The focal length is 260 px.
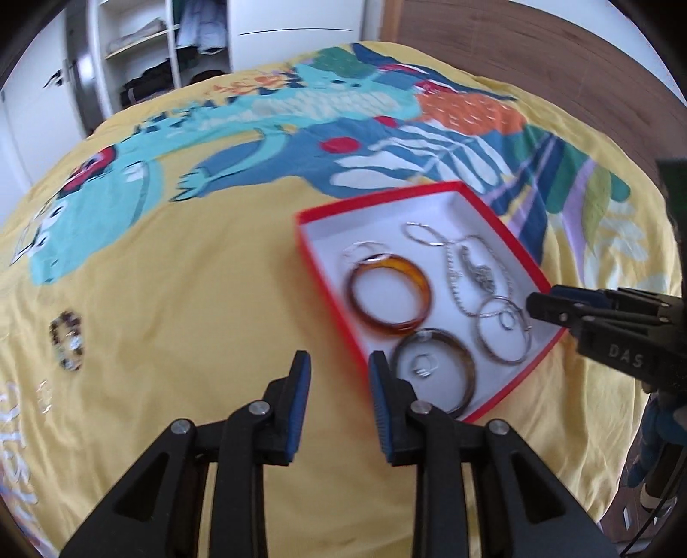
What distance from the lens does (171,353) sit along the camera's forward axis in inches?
7.22

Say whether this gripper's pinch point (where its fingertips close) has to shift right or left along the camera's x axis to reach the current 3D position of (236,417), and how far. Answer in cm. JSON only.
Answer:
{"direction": "left", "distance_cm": 3.2}

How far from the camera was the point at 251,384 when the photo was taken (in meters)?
0.18

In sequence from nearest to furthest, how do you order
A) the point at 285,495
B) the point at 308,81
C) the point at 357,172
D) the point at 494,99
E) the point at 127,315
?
1. the point at 285,495
2. the point at 127,315
3. the point at 357,172
4. the point at 494,99
5. the point at 308,81

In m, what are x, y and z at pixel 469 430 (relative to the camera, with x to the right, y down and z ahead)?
(0.042, 0.046, 0.069)

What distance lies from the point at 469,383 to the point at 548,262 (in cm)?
19.7

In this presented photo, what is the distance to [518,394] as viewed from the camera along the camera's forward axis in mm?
178

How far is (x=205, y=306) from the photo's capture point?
0.679 feet

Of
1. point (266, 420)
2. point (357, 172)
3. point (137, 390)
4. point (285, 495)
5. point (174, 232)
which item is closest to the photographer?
point (266, 420)

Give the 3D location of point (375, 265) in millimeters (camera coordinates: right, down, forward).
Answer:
(32, -21, 233)

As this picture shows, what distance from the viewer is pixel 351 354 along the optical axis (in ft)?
0.63

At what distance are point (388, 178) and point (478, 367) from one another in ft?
0.80

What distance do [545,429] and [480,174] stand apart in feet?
1.18

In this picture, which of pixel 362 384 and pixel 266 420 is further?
pixel 362 384

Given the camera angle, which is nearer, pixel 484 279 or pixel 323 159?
pixel 484 279

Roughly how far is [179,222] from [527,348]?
1.286 ft

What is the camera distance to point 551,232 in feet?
0.87

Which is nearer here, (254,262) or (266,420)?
(266,420)

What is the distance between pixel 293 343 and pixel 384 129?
0.39 m

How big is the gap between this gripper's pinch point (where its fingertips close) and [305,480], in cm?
9.6

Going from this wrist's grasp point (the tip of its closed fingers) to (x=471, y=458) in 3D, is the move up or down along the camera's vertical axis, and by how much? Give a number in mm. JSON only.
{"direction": "down", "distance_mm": 19}

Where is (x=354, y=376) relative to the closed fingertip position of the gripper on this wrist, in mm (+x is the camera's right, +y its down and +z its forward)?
(11, 28, 53)

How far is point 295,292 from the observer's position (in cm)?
21.7

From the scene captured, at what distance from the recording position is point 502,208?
29.8 cm

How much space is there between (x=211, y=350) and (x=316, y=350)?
8.5 cm

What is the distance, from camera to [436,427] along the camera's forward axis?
0.218 feet

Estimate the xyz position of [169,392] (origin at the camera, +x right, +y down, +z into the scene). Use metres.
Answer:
(-0.135, 0.082, 0.166)
